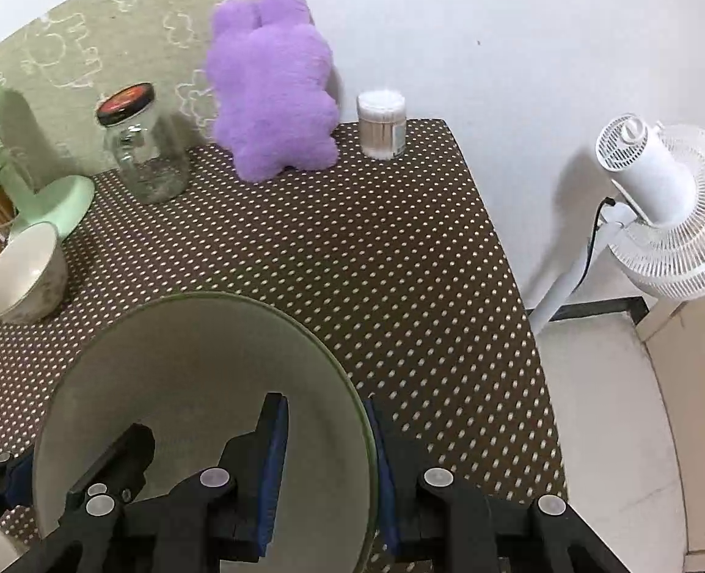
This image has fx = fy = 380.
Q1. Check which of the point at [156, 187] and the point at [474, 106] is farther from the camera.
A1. point at [474, 106]

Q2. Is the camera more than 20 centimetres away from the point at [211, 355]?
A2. No.

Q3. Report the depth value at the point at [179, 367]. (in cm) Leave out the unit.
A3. 13.3

